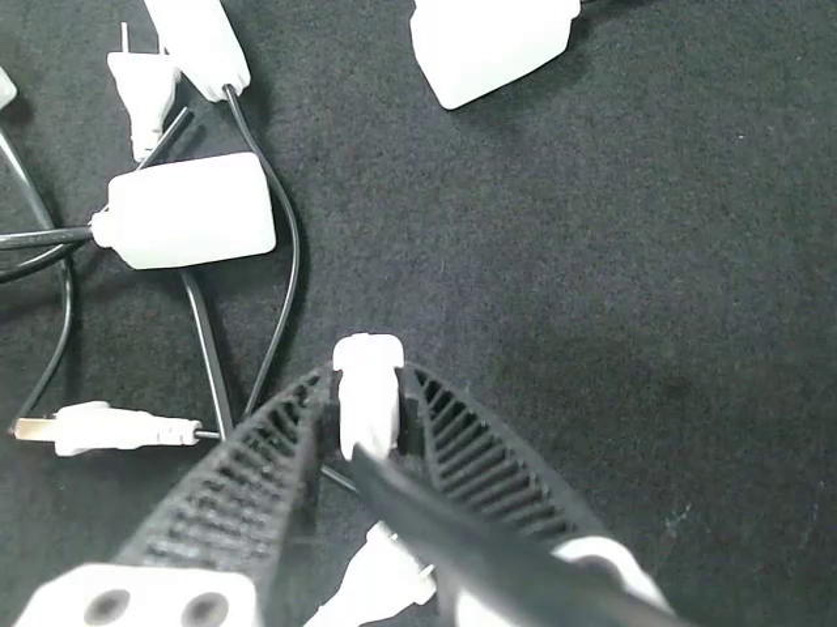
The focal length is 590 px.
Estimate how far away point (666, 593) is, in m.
0.161
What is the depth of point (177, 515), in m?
0.091
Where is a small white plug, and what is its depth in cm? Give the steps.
Pixel: (369, 359)
Edge pixels: (339, 398), (398, 393)
Apparent size = √((398 - 339)² + (398 - 393)²) = 59 px
Actual size ≈ 1.3 cm
Depth = focal length × actual size / apparent size = 590 × 1.3 / 59 = 13.0 cm
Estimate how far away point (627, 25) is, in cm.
20.9
